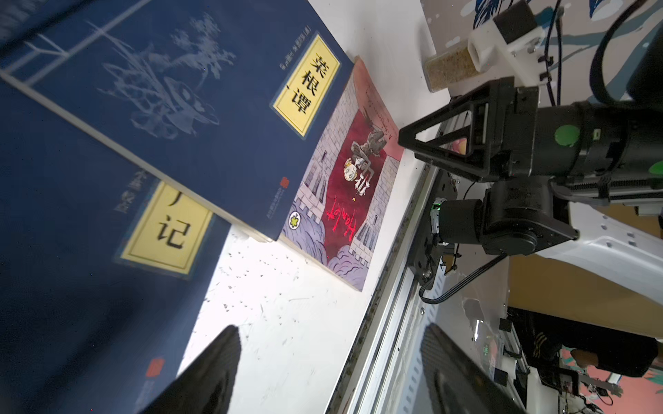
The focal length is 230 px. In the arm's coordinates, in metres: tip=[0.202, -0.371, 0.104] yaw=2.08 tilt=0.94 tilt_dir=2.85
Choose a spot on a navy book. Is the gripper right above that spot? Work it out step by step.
Navy book: at (111, 246)
Spot straight below the gripper: (236, 294)
Offset right in the picture ≈ -0.066 m
Offset up in the picture ≈ 0.033 m
Picture right, in the arm's axes = (cos(yaw), sin(yaw)) = (cos(2.08), sin(2.08)) = (-0.487, 0.873)
Picture up, in the arm's axes = (-sin(yaw), cos(yaw)) = (-0.873, -0.487)
Move = offset right · picture right + offset up · picture up = -0.066 · (-0.487, 0.873) + 0.033 · (-0.873, -0.487) = (0.003, -0.074) m
Target = tip + move = (0.202, -0.371) + (0.003, -0.074) = (0.205, -0.445) m
Length of the move = √(0.003² + (-0.074)²) = 0.074 m
Lined up (within 0.02 m)? 0.074 ≥ 0.02, so no
